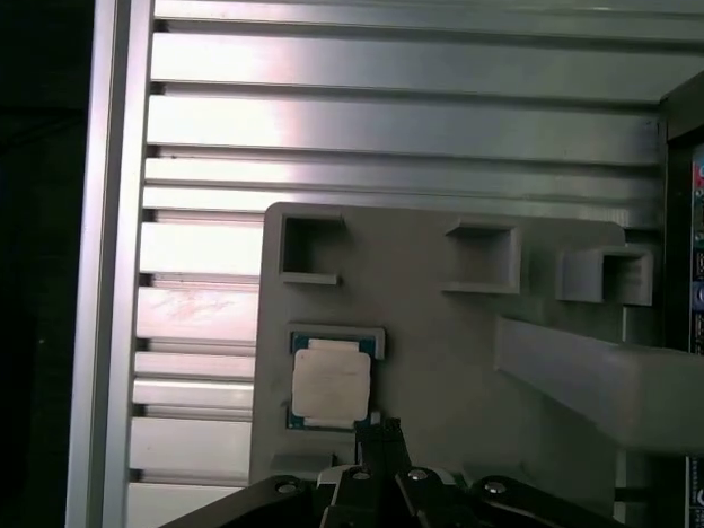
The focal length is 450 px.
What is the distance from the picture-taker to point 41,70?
111.8cm

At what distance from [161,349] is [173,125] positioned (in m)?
0.138

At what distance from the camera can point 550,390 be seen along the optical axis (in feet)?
0.633

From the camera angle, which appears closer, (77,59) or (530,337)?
(530,337)

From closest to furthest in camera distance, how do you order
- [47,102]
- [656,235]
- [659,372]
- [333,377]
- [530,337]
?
[659,372] → [530,337] → [333,377] → [656,235] → [47,102]

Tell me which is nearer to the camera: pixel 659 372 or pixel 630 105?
pixel 659 372

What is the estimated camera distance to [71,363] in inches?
43.67

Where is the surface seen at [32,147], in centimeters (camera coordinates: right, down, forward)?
(-80.6, -29.5, 112.1)

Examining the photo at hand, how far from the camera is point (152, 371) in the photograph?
272mm

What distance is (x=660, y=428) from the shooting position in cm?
12.5

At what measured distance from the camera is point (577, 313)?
26.6 centimetres

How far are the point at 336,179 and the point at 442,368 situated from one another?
13.0cm

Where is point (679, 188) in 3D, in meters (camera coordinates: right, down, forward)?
(0.191, -0.044, 0.258)

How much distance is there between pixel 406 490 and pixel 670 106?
27.3 centimetres

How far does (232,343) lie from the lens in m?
0.273

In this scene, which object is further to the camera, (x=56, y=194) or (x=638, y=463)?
(x=56, y=194)

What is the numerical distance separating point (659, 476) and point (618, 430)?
190 millimetres

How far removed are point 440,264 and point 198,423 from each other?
17.5cm

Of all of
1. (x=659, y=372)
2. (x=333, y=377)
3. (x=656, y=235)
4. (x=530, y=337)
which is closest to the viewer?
(x=659, y=372)

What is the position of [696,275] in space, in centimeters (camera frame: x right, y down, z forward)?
(19.7, 0.7, 25.2)

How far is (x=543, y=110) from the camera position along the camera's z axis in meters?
0.277

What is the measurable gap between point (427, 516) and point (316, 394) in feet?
0.534

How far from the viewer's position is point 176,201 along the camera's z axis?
277 millimetres
